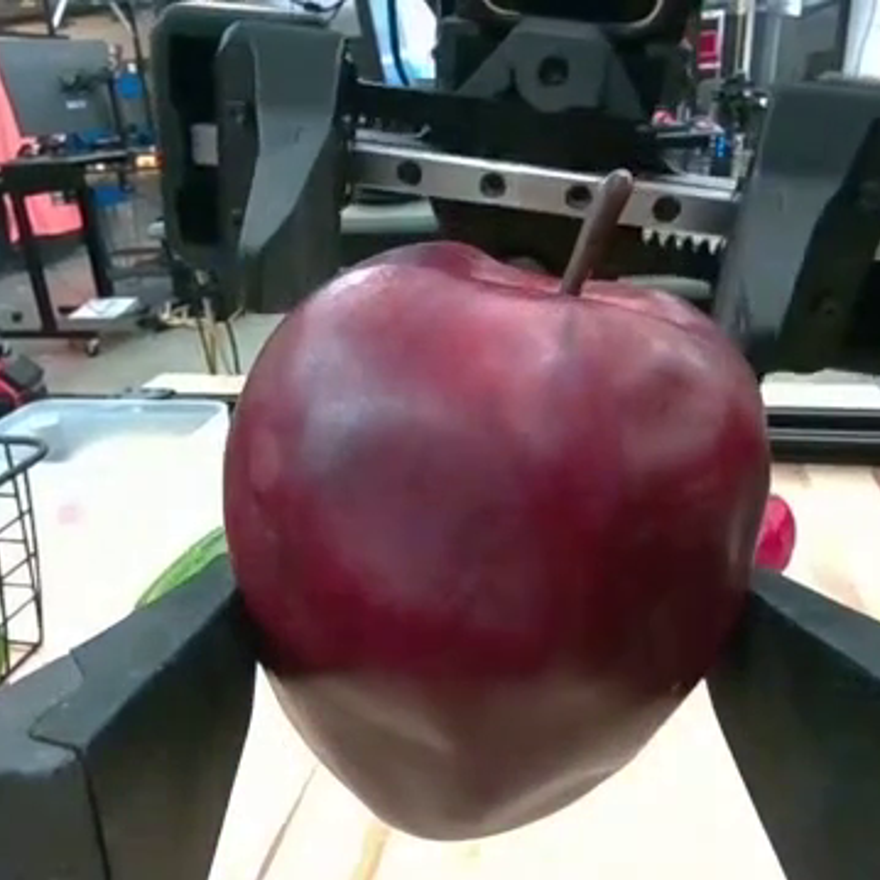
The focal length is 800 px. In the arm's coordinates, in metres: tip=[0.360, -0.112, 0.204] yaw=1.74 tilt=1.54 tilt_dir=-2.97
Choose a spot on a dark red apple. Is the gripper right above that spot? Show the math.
Dark red apple: at (496, 489)
Going straight down, the gripper lands at: (482, 587)
Gap right in the image ≈ 0.000 m
Gap up in the image ≈ -0.025 m, after correcting for the viewing angle (in raw pixels, the point is above the landing spot)
Image right, in the arm's axes = (cos(yaw), sin(yaw)) = (cos(1.74), sin(1.74)) = (-0.168, 0.986)
Image up, in the arm's axes = (-sin(yaw), cos(yaw)) = (-0.986, -0.168)
Move = gap right × image right + gap up × image up = 0.000 × (-0.168, 0.986) + (-0.025) × (-0.986, -0.168) = (0.025, 0.004) m
Target = tip + move = (0.360, -0.112) + (0.025, 0.004) = (0.385, -0.108) m
Distance to move = √(0.025² + 0.004²) = 0.025 m
Lined up (within 0.02 m)? 0.025 ≥ 0.02, so no
